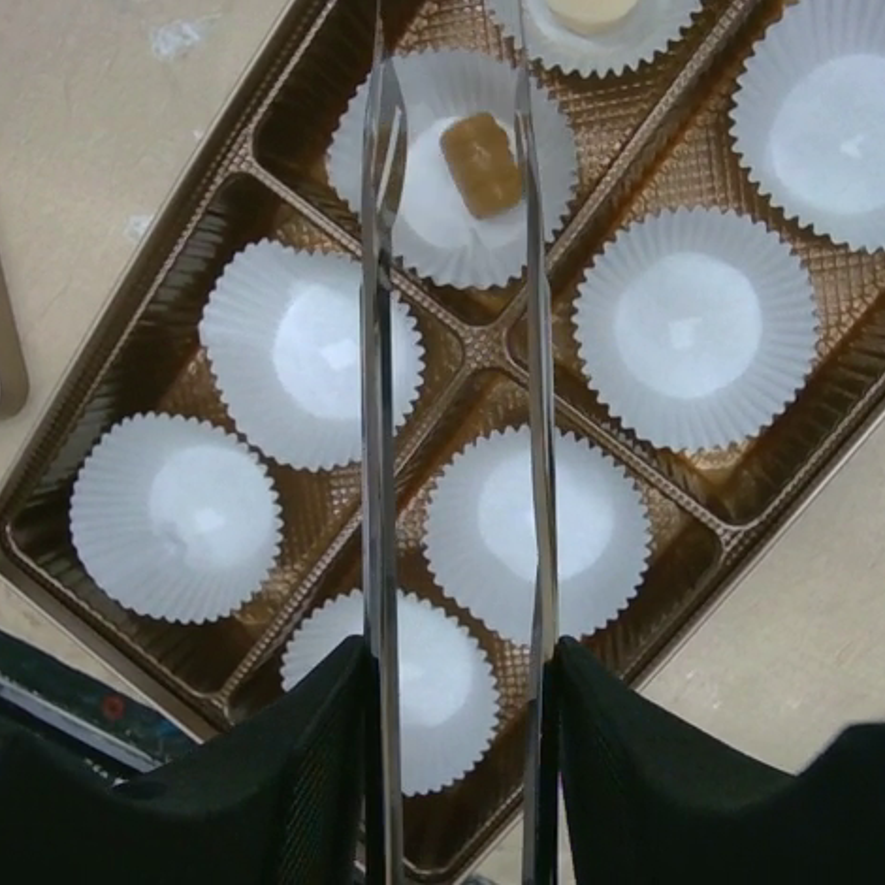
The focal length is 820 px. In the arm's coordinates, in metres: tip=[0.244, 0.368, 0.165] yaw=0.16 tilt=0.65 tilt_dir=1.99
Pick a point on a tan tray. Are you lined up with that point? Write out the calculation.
Tan tray: pixel (724, 498)
Where the gripper would land if it went straight down: (536, 512)
Offset right in the picture ≈ 0.059 m
Offset up in the picture ≈ 0.008 m
Picture right, in the arm's axes = (cos(yaw), sin(yaw)) = (cos(0.16), sin(0.16)) = (0.987, 0.159)
Picture up, in the arm's axes = (-sin(yaw), cos(yaw)) = (-0.159, 0.987)
Move = offset right × picture right + offset up × picture up = 0.059 × (0.987, 0.159) + 0.008 × (-0.159, 0.987) = (0.057, 0.017) m
Target = tip + move = (0.244, 0.368) + (0.057, 0.017) = (0.301, 0.385) m
Distance to move = √(0.057² + 0.017²) = 0.059 m
Lined up (within 0.02 m)? 0.059 ≥ 0.02, so no
